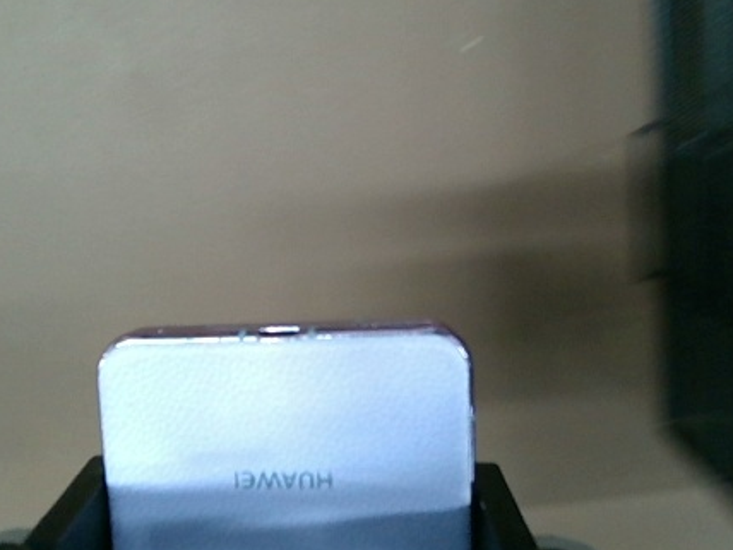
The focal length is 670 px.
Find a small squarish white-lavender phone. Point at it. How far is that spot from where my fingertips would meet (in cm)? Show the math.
Where the fingertips would meet: at (301, 485), depth ~ 16.4 cm
Small squarish white-lavender phone: at (290, 463), depth ~ 13.6 cm
Forward = object depth - fingertip depth = 13.6 - 16.4 = -2.8 cm
Right of the fingertips ~ 0.0 cm
Down from the fingertips ~ -1.5 cm
Distance = sqrt(forward**2 + right**2 + down**2) = sqrt((-2.8)**2 + 0.0**2 + (-1.5)**2) = 3.2 cm
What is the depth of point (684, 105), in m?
0.358
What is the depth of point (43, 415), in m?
0.413
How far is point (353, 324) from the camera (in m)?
0.142
